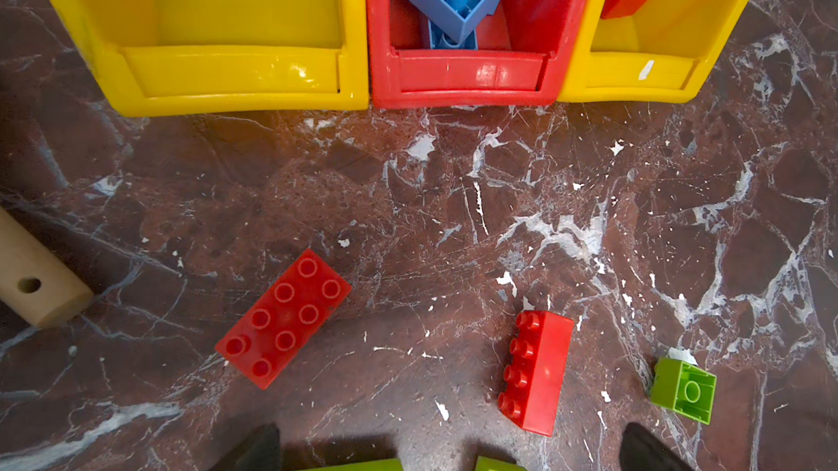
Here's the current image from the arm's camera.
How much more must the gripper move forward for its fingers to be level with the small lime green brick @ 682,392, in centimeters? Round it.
11
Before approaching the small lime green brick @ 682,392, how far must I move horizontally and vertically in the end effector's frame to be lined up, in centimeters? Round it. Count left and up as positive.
(-16, -10)
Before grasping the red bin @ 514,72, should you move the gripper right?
Yes
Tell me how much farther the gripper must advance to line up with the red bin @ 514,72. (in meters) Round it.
0.17
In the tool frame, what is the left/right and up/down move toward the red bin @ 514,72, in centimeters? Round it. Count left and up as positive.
(-4, 8)
